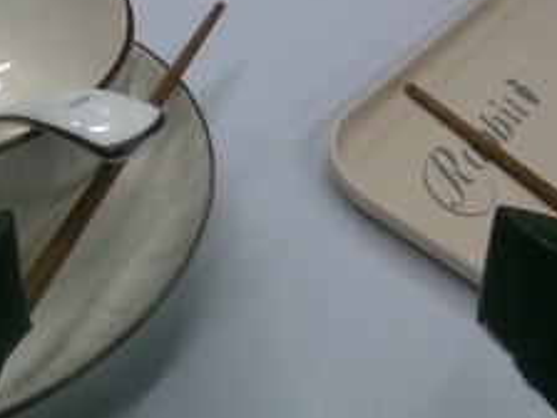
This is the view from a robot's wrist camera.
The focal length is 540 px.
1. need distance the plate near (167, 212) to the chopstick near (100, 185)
approximately 3.0 cm
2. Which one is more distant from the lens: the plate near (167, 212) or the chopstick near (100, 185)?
the plate
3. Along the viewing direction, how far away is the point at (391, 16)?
approximately 30.9 cm
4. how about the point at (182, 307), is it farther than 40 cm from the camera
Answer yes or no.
no
